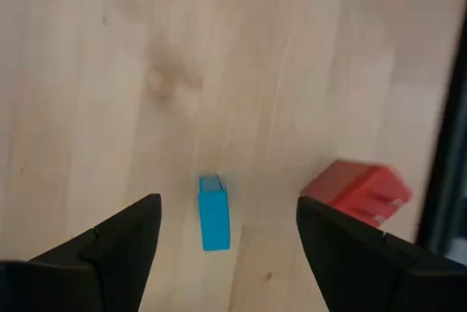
Is the red block at (356, 192) neither left of the centre nor in the exact middle of the photo?
Yes
If a robot misplaced the teal block at (213, 213) onto the red block at (356, 192)'s location, which direction in the image fixes it, right or left?
Left
